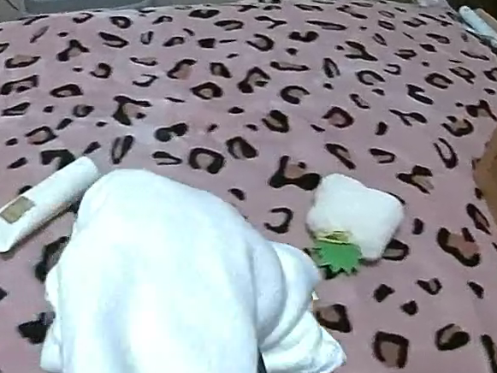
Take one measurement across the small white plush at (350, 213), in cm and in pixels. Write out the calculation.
Real size ~ 6.8 cm
Opposite edges: (315, 197), (393, 234)
Size in pixels = sqrt((393 - 315)**2 + (234 - 197)**2) = 86 px
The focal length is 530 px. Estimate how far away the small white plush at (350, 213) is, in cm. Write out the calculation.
Distance from the camera = focal length * real size / size in pixels = 530 * 6.8 / 86 = 41.9 cm
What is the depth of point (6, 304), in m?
0.360
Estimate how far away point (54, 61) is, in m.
0.584
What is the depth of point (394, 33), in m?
0.642
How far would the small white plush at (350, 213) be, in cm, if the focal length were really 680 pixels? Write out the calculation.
Distance from the camera = focal length * real size / size in pixels = 680 * 6.8 / 86 = 53.8 cm
